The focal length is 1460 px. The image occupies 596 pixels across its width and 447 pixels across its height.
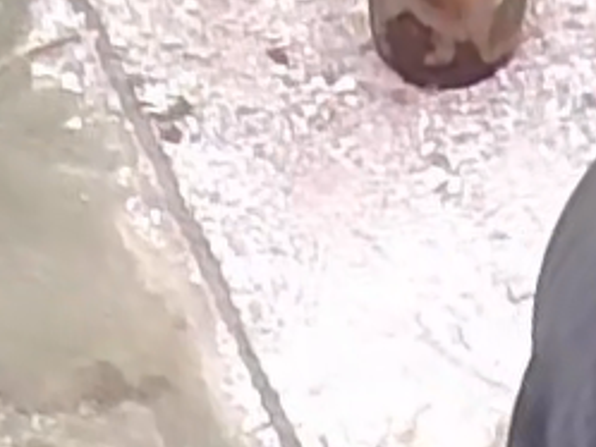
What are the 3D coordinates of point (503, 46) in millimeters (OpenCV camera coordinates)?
(143, -123, 1013)

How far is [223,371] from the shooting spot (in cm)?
85.0

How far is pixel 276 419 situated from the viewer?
81.2cm

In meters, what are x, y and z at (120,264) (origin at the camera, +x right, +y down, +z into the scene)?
(-0.113, 0.026, 0.936)

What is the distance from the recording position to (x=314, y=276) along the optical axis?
93.6 centimetres

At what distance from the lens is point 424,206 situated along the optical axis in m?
0.957

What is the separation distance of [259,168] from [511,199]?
17.3 centimetres

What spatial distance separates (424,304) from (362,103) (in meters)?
0.181

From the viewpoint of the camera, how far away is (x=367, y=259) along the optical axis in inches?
36.85

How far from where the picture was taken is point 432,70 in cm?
102.3

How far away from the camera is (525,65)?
102.8cm

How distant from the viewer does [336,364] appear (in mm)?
888

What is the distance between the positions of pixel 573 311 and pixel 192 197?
665mm

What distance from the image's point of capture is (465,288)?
0.912 metres

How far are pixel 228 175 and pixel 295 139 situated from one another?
0.054 metres

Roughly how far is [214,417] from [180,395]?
0.95 inches

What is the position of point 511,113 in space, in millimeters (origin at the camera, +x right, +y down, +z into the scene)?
(146, -75, 1001)
